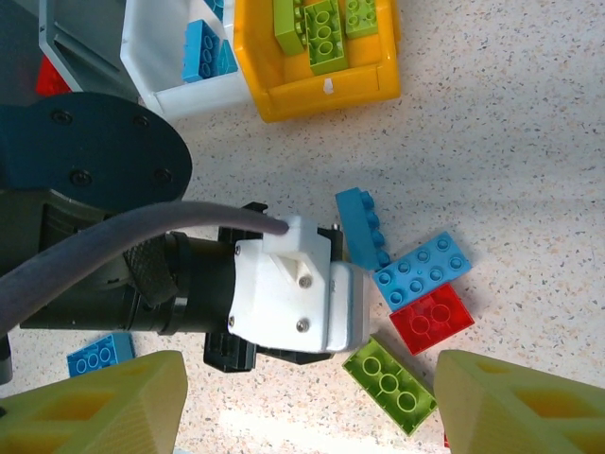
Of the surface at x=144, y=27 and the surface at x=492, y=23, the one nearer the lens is the surface at x=492, y=23.
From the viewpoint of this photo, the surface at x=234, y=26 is 29.3 centimeters away.
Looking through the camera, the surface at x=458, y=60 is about 30.4 centimeters away.
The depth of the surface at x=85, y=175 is 12.1 centimeters.
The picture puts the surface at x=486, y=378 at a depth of 7.2 centimeters.
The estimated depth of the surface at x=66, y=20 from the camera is 34.7 centimeters.
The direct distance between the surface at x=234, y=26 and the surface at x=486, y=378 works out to 30.7 centimeters.
